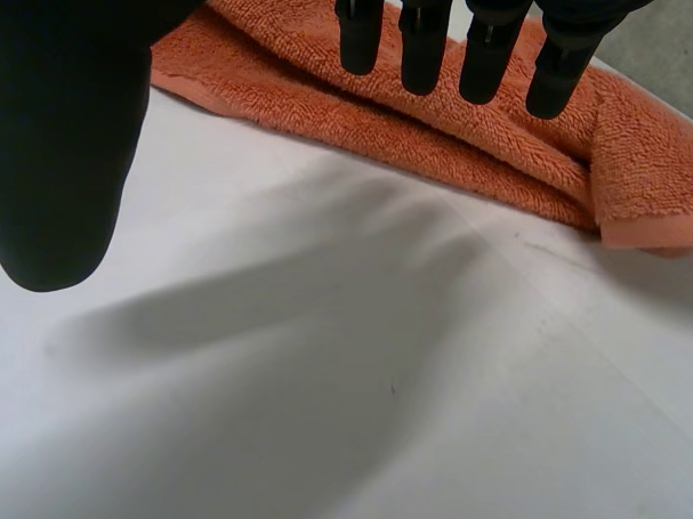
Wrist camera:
Input: How much farther into the scene does the surface at (662, 229) lie than the surface at (392, 371)?
Output: 0.061 m
Input: Which is the more distant of the surface at (360, 42) and the surface at (581, 110)?
Output: The surface at (581, 110)
Input: Is the gap between the camera and the surface at (391, 108) smaller than 0.41 m? Reply YES or NO.
Output: YES
Input: Depth to the surface at (644, 260), please.
Output: 0.263 m
